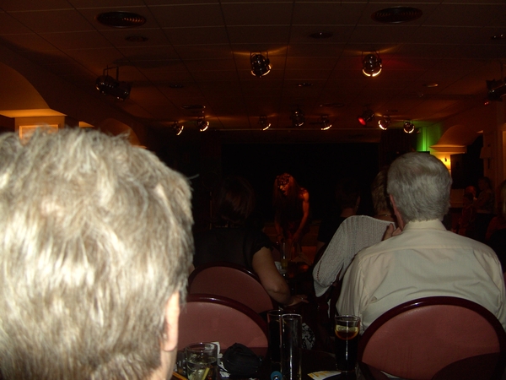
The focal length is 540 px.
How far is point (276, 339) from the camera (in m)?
1.397
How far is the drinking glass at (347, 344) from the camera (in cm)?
138.0
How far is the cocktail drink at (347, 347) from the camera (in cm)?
138.0
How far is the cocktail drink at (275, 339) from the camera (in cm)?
143.0
